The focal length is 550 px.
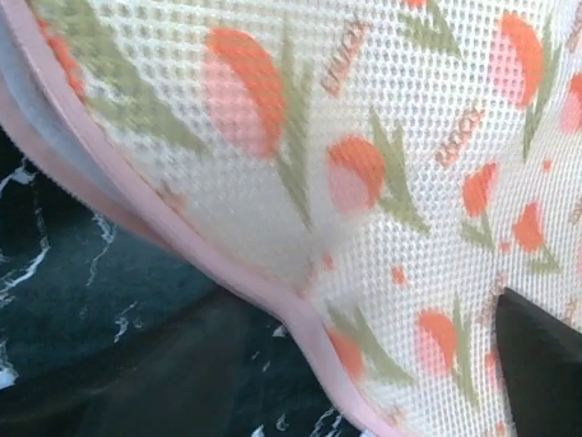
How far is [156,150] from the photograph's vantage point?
0.120 m

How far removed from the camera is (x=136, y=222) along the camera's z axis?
0.126m

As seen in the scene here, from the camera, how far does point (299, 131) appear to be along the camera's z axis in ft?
0.464

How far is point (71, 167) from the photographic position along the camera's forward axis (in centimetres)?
11.7

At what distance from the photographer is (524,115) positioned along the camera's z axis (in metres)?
0.180

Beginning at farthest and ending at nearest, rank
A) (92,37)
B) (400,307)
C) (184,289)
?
1. (184,289)
2. (400,307)
3. (92,37)

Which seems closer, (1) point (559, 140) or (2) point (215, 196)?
(2) point (215, 196)

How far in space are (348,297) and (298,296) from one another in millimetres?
19

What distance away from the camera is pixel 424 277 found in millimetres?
184

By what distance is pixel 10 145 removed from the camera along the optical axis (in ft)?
0.538

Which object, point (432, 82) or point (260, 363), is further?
point (260, 363)

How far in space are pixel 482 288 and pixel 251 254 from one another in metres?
0.105

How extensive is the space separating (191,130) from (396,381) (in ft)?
0.363

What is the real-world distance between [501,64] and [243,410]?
175 millimetres

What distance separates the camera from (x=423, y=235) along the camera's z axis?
0.584 feet

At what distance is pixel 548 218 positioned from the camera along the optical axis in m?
0.215

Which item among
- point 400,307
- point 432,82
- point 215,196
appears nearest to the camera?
point 215,196

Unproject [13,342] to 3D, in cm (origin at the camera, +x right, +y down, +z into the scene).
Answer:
(-8.7, 3.9, 18.8)

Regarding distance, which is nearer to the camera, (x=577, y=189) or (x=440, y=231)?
(x=440, y=231)

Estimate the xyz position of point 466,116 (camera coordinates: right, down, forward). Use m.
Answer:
(0.055, -0.032, 0.168)

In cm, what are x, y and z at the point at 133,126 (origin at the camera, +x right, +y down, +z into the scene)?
(-3.1, -1.8, 11.6)

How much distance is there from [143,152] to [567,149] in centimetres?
16.6

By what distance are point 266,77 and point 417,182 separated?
62 millimetres
